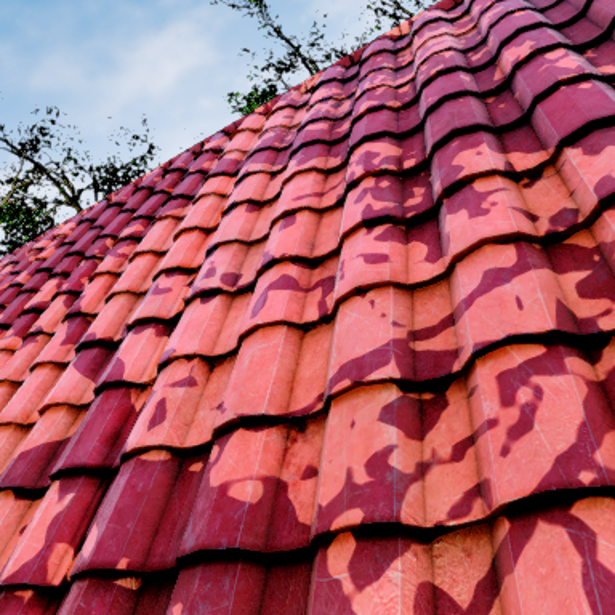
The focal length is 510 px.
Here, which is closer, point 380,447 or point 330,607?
point 330,607

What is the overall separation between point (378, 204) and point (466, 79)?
1.24 m

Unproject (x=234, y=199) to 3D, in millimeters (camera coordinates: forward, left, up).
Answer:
(3768, 546, 827)

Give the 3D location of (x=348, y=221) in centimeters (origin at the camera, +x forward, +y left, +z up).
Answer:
(268, -22, 47)

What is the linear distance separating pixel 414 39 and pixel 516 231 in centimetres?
328

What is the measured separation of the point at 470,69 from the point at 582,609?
10.3 feet

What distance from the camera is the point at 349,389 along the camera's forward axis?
6.28 feet

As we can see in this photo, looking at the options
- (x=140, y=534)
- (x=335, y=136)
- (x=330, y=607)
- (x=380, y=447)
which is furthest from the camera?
(x=335, y=136)

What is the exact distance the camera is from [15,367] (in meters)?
4.00

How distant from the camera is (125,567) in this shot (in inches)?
78.4

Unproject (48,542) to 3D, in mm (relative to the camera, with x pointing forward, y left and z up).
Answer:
(2334, 1101, -978)

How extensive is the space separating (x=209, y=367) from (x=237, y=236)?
1055 millimetres

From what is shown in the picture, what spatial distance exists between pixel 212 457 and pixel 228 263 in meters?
1.39

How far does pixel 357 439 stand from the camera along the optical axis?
1732 millimetres

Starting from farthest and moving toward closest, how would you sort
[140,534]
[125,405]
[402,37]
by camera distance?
[402,37] > [125,405] > [140,534]

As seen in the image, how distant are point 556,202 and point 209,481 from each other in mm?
1752

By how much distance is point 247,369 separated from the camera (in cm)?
231

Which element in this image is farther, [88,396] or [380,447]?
[88,396]

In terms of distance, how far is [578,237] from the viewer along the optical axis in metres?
1.90

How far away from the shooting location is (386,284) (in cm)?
221

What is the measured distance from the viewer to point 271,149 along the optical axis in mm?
4284

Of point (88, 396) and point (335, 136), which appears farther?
point (335, 136)

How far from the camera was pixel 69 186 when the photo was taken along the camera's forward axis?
44.2 m
